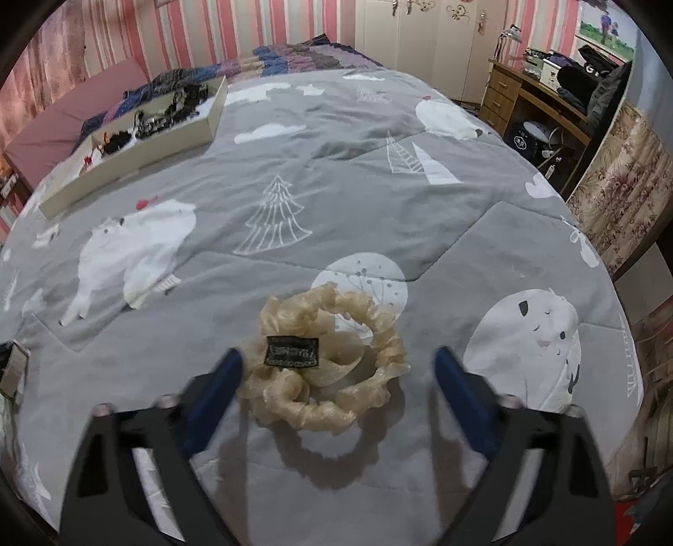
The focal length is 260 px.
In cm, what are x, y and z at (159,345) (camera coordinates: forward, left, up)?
(12.7, 10.9, -4.3)

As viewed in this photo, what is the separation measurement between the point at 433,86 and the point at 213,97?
259.5 cm

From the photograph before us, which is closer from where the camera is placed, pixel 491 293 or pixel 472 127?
pixel 491 293

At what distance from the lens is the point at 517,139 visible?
4.933 ft

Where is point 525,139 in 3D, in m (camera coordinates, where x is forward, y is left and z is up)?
(1.411, -1.476, 1.071)

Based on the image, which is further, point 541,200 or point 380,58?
point 380,58

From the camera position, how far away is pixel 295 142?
23.6 cm

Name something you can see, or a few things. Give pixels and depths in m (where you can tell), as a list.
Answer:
- striped blanket [295, 59]: 1.257 m
- wooden desk [539, 97]
- black label [292, 352]: 0.114 m

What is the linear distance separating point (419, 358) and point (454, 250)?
0.082 metres

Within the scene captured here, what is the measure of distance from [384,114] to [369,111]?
0.020 metres

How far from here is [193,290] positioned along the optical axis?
0.148m

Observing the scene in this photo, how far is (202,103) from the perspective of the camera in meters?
0.333

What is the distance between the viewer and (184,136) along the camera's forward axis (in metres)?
0.226

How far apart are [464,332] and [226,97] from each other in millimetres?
478

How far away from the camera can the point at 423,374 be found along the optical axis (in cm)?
12.3

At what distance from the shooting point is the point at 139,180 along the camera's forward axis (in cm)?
21.7

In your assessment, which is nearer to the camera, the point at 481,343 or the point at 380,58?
the point at 481,343

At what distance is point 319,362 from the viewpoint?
0.115 metres
